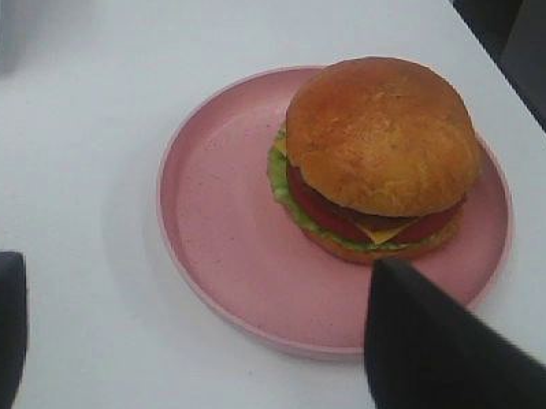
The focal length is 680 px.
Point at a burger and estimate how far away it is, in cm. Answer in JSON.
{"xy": [375, 151], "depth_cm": 34.3}
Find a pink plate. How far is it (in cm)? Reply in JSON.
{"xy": [245, 259], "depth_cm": 40.0}
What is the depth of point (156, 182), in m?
0.407
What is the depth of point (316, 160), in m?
0.357
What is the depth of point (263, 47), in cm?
53.3
